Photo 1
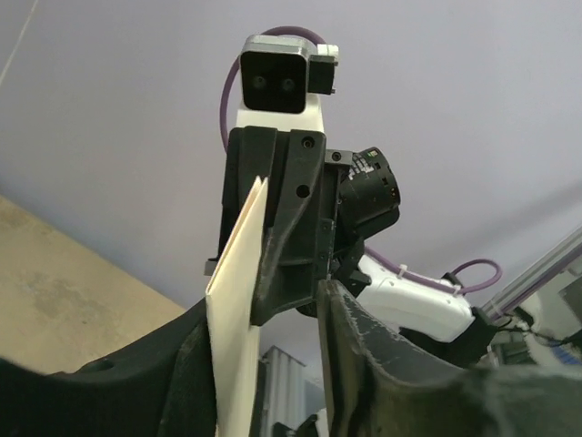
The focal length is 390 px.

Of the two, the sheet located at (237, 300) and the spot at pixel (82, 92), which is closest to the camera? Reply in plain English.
The sheet located at (237, 300) is closer to the camera.

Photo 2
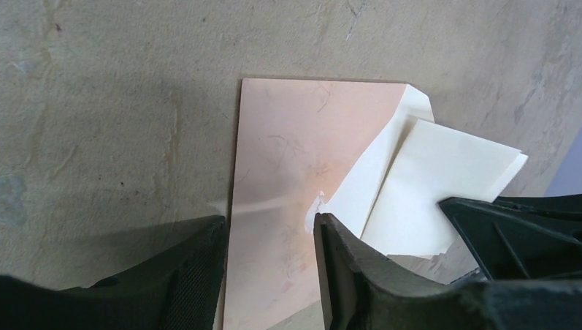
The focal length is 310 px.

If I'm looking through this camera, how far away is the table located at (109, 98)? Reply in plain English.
The camera is 10.1 cm from the table located at (109, 98).

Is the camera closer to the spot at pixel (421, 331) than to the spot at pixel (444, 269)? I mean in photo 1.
Yes

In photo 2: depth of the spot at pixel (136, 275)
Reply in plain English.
The camera is 7.7 cm from the spot at pixel (136, 275).

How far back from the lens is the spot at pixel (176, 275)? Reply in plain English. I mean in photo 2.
Estimated at 7.8 cm.

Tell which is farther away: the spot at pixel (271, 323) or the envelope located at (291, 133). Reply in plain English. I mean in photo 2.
Looks like the spot at pixel (271, 323).

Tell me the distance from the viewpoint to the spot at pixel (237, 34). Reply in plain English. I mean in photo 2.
Roughly 11.8 cm from the viewpoint.

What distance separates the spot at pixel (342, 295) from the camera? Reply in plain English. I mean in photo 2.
It's roughly 8.6 cm from the lens.

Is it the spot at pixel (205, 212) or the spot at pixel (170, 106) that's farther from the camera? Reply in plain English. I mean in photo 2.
The spot at pixel (205, 212), I'd say.

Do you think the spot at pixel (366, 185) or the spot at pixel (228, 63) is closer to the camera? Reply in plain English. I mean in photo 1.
The spot at pixel (366, 185), by the look of it.

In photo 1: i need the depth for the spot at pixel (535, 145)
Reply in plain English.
I'd estimate 70.6 cm.

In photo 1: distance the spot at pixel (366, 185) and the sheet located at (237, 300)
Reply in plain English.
20.6 cm

